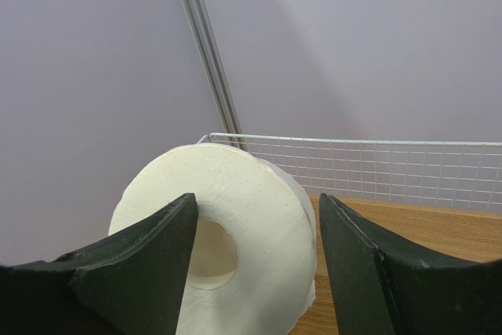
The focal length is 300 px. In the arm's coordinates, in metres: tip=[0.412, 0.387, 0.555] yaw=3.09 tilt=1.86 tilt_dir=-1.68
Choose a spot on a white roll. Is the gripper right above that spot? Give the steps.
White roll: at (258, 209)
Spot straight below the gripper: (257, 200)
Gap right in the image ≈ 0.001 m
Gap up in the image ≈ -0.007 m
Image right, in the arm's axes = (cos(yaw), sin(yaw)) = (cos(3.09), sin(3.09)) = (-0.999, 0.052)
Image up, in the arm's axes = (-sin(yaw), cos(yaw)) = (-0.052, -0.999)
Move = gap right * image right + gap up * image up = 0.001 * (-0.999, 0.052) + (-0.007) * (-0.052, -0.999) = (-0.001, 0.007) m
Goal = tip + move = (0.412, 0.387) + (-0.001, 0.007) = (0.411, 0.394) m
Length of the move = sqrt((-0.001)^2 + 0.007^2) = 0.007 m
Lined up (within 0.02 m)? 0.007 < 0.02, so yes
